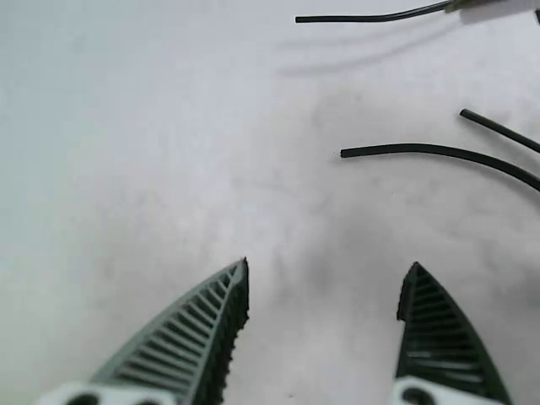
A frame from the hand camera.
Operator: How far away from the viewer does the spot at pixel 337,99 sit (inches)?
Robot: 7.3
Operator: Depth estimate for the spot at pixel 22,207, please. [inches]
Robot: 8.1
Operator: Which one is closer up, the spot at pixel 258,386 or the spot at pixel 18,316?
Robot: spot at pixel 258,386
